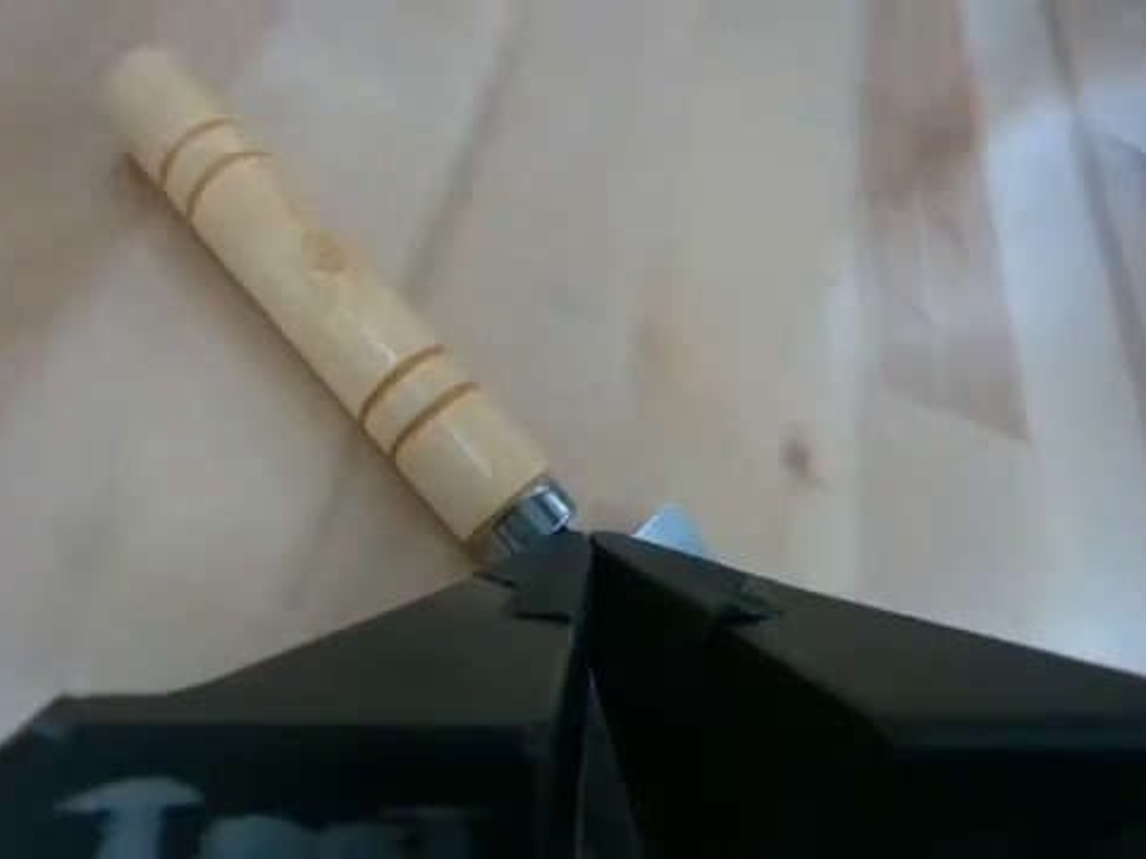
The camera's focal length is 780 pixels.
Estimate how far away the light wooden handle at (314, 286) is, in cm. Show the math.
Physical size ≈ 1.5 cm
Edge pixels: (274, 322), (352, 254)
Apparent size = √((352 − 274)² + (322 − 254)²) = 103 px
Depth = focal length × physical size / apparent size = 780 × 1.5 / 103 = 11.4 cm
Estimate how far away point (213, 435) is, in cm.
11.3
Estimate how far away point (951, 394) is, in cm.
16.5
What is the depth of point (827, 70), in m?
0.208
